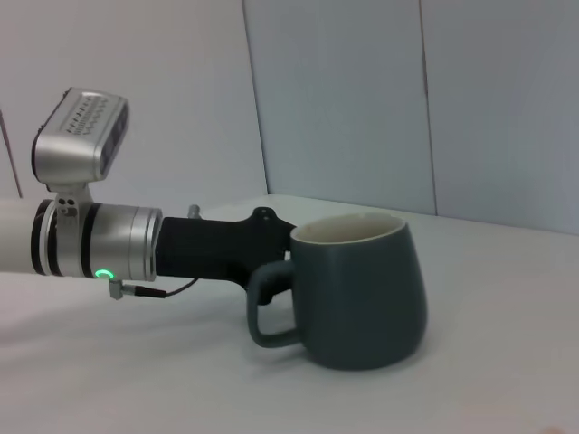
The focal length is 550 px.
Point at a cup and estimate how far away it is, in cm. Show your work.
Location: (357, 289)
Edge pixels: (247, 292), (424, 292)
Size in the image = 424 - 247 = 177 px
Physical size ≈ 12.2 cm
Depth = focal length · physical size / size in the image = 550 · 12.2 / 177 = 37.9 cm
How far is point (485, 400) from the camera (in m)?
0.31
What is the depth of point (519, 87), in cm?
56.1
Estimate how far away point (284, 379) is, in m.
0.36
